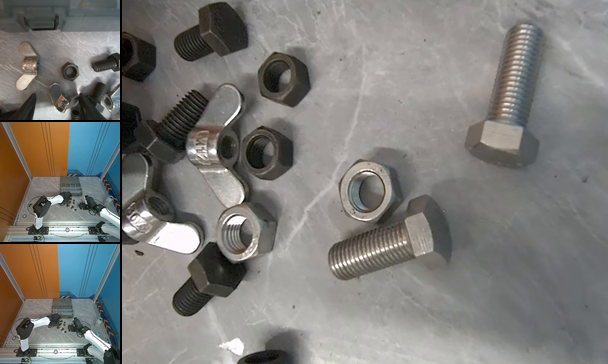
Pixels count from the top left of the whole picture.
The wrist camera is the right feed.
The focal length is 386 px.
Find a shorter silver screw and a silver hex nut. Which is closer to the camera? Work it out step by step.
Shorter silver screw: pixel (388, 241), depth ≈ 15.1 cm
Silver hex nut: pixel (370, 198), depth ≈ 17.3 cm
Depths: 15.1 < 17.3
Closer: shorter silver screw
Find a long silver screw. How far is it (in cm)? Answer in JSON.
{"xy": [511, 86], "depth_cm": 14.6}
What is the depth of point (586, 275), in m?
0.147
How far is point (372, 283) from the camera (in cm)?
17.0
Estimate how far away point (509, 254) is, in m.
0.155
